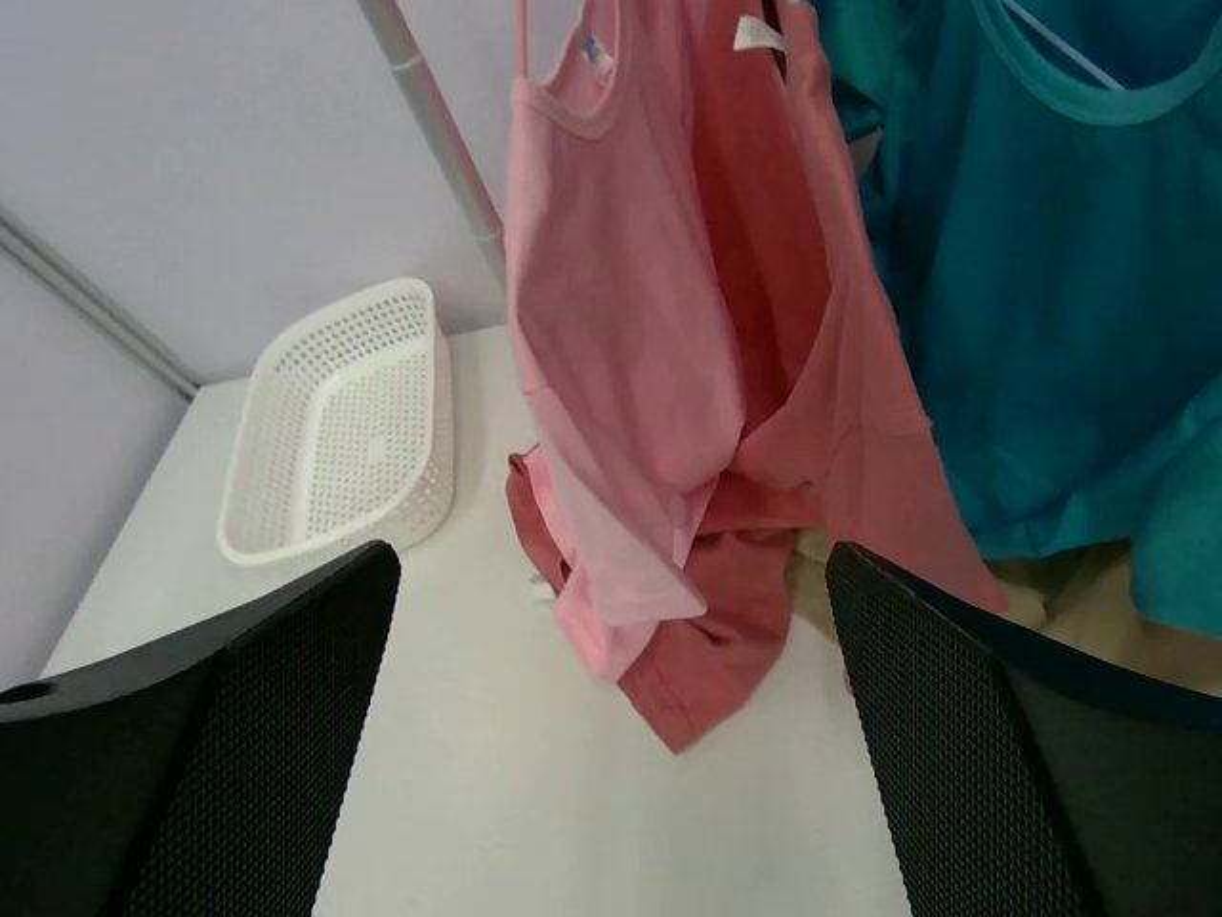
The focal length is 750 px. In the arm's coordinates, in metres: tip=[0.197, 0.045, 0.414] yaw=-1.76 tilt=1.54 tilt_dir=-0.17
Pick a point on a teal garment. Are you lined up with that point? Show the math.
Teal garment: pixel (1041, 205)
Spot straight below the gripper: (852, 868)
Gap right in the picture ~ 0.167 m
Gap up in the picture ~ 0.248 m
Picture right, in the arm's axes = (cos(yaw), sin(yaw)) = (cos(-1.76), sin(-1.76)) = (-0.188, -0.982)
Picture up, in the arm's axes = (-sin(yaw), cos(yaw)) = (0.982, -0.188)
Move = gap right * picture right + gap up * picture up = 0.167 * (-0.188, -0.982) + 0.248 * (0.982, -0.188) = (0.212, -0.211) m
Target = tip + move = (0.197, 0.045) + (0.212, -0.211) = (0.409, -0.166) m
Distance to move = sqrt(0.212**2 + (-0.211)**2) = 0.299 m
Lined up (within 0.02 m)? 0.299 >= 0.02, so no
